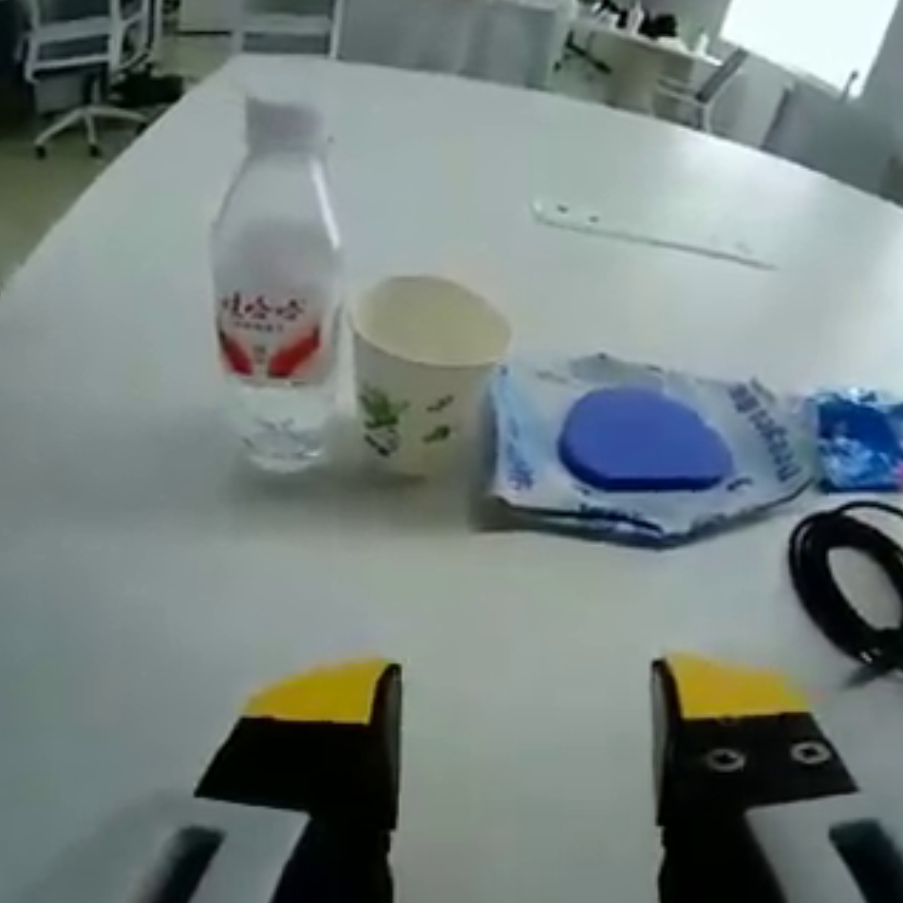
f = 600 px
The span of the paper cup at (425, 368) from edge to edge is 6.2 cm.
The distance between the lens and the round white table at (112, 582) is 20.8 cm.
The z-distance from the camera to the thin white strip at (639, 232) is 61.4 cm.
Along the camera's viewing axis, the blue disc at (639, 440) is 34.7 cm out.
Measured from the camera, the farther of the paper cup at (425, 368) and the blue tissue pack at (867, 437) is the blue tissue pack.
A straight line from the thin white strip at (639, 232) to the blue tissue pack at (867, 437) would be 32.2 cm long.
